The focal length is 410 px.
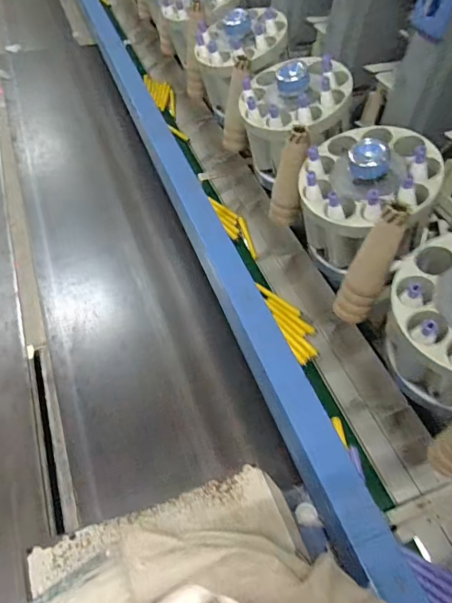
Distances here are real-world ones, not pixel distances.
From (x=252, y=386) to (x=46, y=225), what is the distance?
1.12 meters

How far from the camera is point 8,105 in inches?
92.33

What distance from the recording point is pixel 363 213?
75.2 cm

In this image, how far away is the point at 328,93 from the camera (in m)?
0.92

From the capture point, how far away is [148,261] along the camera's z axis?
167.5 cm

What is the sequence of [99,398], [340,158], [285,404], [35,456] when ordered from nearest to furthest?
1. [340,158]
2. [285,404]
3. [35,456]
4. [99,398]

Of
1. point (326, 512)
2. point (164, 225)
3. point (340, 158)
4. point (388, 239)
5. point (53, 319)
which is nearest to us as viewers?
point (388, 239)

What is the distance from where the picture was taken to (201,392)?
1337mm

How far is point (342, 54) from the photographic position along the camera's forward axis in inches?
46.19

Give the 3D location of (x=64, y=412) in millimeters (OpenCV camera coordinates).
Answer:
(-513, 353, 1279)

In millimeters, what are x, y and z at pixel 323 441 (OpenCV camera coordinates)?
(241, 347, 1005)

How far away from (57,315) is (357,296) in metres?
1.12

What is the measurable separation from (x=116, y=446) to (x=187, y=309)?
54.0cm

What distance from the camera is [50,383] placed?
1.34 metres

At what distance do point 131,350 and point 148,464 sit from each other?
395 millimetres

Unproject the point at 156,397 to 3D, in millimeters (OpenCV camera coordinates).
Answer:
(-229, 318, 1338)

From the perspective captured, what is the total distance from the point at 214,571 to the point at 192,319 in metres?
1.03

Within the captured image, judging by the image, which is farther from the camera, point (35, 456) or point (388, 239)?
point (35, 456)

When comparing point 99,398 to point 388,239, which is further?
point 99,398

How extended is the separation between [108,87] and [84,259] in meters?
1.28

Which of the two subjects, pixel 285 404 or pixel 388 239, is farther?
pixel 285 404

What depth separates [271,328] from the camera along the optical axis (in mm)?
1186

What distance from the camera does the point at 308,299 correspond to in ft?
4.62
